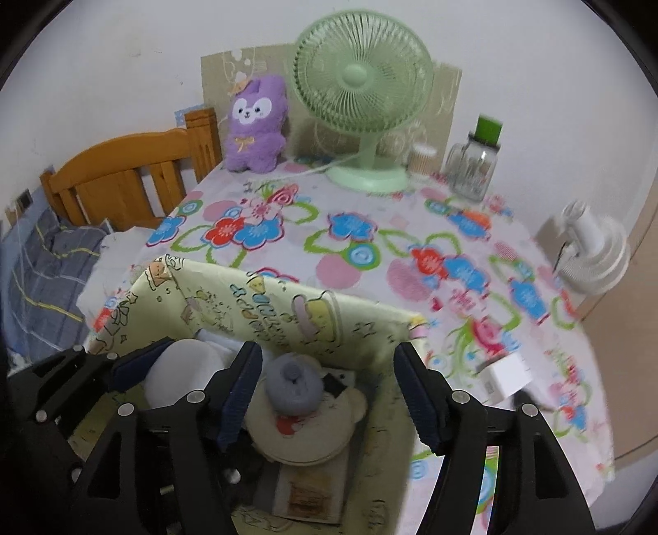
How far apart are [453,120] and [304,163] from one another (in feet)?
1.213

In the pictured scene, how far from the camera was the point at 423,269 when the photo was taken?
303mm

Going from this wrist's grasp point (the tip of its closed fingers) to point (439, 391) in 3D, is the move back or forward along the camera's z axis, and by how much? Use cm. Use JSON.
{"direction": "back", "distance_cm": 5.3}

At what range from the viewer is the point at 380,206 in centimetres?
40.4

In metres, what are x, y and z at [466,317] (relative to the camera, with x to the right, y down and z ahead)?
(0.158, 0.040, 0.255)

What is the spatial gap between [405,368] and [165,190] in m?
0.764

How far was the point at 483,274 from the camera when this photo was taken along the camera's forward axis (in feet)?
1.003

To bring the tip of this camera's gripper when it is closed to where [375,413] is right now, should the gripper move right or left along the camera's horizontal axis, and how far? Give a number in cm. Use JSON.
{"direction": "right", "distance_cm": 3.0}

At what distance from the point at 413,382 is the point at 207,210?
1.341 feet

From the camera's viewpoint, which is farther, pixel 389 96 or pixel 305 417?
pixel 389 96

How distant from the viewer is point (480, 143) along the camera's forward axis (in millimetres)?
369

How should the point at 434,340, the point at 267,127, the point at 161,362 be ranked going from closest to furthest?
the point at 161,362
the point at 434,340
the point at 267,127

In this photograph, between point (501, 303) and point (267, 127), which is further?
point (267, 127)

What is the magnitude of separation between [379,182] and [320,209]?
0.136 meters

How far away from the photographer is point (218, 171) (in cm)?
49.7

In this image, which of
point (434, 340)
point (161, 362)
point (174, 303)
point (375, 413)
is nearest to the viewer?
point (161, 362)

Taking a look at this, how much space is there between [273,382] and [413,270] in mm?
218

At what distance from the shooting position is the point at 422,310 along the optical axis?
261mm

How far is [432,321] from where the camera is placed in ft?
0.825

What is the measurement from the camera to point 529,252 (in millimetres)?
353

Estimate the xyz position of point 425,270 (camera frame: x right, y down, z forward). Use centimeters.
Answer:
(12.4, -1.4, 30.2)

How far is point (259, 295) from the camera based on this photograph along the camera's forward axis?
0.157m

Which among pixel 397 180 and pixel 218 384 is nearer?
pixel 218 384

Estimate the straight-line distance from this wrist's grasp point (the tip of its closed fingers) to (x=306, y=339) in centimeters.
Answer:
4.6

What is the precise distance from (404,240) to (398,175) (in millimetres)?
194

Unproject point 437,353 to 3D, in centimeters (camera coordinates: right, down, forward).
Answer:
(10.9, 7.0, 22.7)

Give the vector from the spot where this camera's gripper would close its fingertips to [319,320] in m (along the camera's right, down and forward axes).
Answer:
(-0.006, -0.013, 0.027)
